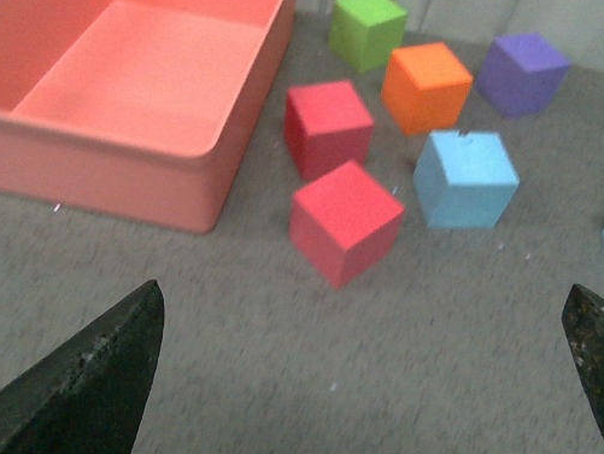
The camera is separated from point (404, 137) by 483 mm.
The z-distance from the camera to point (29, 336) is 330 mm.
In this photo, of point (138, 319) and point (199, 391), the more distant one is point (199, 391).
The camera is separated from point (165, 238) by 385 mm.
